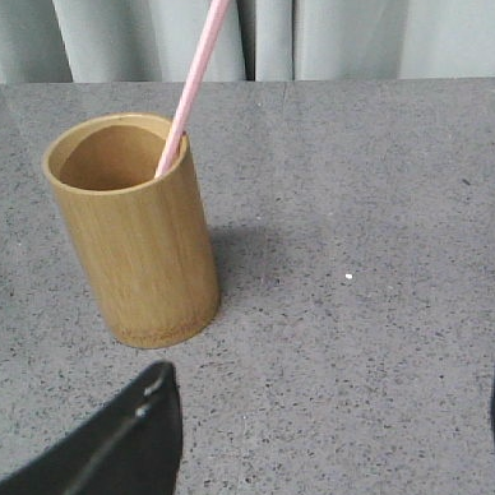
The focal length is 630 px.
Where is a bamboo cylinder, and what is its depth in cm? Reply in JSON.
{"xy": [135, 225], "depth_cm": 33.9}
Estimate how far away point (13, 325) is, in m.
0.43
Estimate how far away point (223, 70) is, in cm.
68.4
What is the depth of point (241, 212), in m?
0.52
